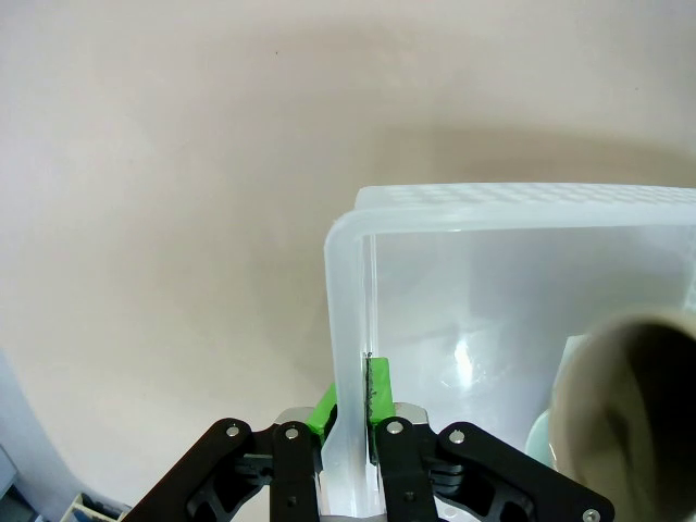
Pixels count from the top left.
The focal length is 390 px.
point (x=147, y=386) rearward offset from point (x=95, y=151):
3 in
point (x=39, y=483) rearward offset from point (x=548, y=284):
10 in
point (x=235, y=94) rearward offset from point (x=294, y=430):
3 in
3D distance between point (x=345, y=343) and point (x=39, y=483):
27 in
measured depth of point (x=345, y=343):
4 in
